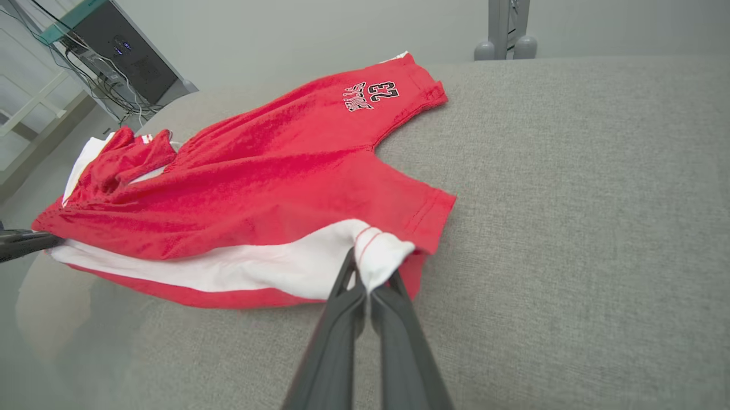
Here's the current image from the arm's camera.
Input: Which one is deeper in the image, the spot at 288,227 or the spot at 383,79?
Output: The spot at 383,79.
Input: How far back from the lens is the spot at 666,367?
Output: 13.1 cm.
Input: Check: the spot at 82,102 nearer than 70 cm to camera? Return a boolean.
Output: False
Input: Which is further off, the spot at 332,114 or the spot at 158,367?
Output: The spot at 332,114.
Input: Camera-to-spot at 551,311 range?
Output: 16.1 cm.
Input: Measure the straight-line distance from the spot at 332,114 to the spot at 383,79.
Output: 7.7 cm.
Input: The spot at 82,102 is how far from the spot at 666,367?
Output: 259.1 cm.
